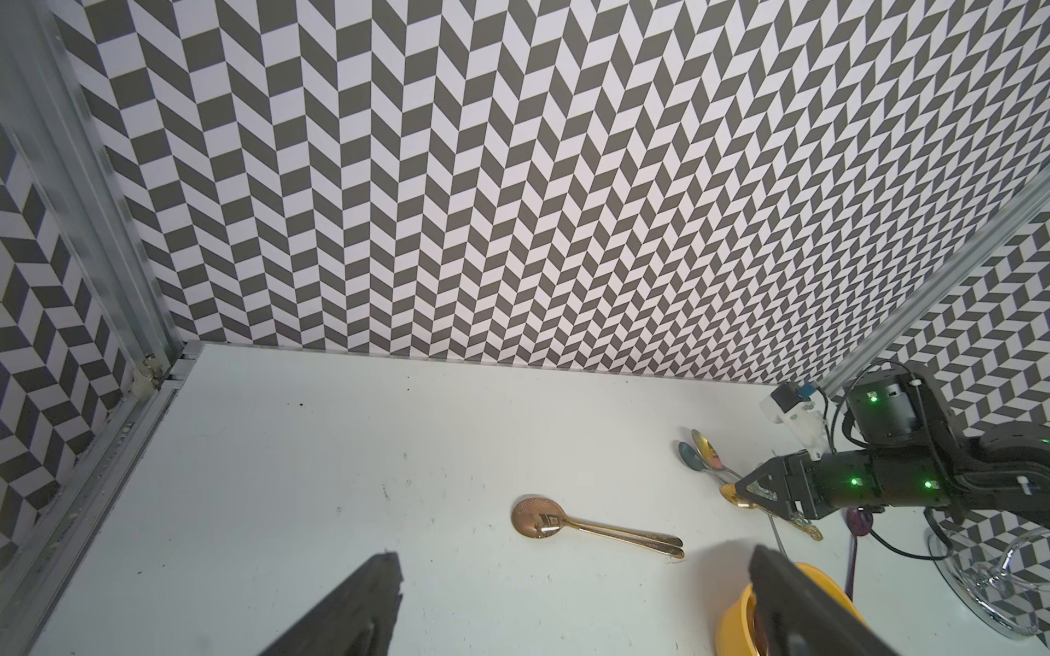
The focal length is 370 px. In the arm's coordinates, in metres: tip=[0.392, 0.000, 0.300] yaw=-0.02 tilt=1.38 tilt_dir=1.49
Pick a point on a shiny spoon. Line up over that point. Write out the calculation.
Shiny spoon: at (537, 515)
Spot straight below the gripper: below the image
Offset right in the image ≈ 0.081 m
Offset up in the image ≈ 0.166 m
Image right, in the arm's axes = (cos(yaw), sin(yaw)) = (cos(-0.02), sin(-0.02)) = (1.000, -0.020)
Image up, in the arm's axes = (-sin(yaw), cos(yaw)) = (0.020, 1.000)
Move = offset right × image right + offset up × image up = 0.081 × (1.000, -0.020) + 0.166 × (0.020, 1.000) = (0.084, 0.164) m
Goal = tip + move = (0.392, 0.000) + (0.084, 0.164) = (0.476, 0.164) m
Length of the move = √(0.084² + 0.164²) = 0.184 m
Lined up before the move (within 0.02 m)? 0.184 ≥ 0.02, so no
